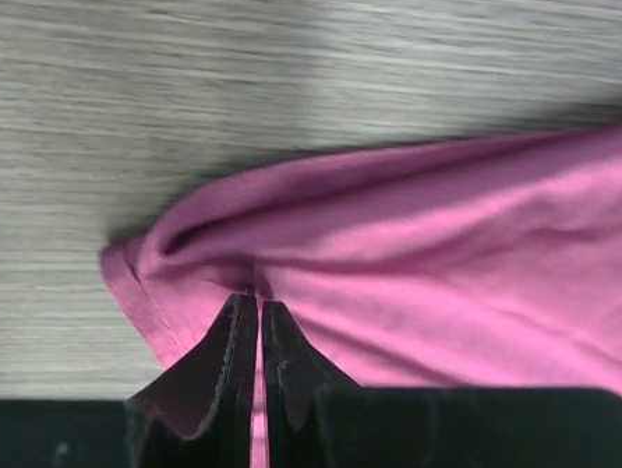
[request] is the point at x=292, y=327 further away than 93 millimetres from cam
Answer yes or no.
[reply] yes
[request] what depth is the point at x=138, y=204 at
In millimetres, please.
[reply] 143 millimetres
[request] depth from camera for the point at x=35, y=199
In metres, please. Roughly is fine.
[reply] 0.14 metres
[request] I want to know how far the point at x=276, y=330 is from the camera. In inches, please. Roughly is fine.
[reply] 5 inches
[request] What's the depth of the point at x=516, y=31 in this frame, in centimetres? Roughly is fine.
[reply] 13 centimetres
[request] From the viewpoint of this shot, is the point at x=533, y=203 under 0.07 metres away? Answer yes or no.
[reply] no
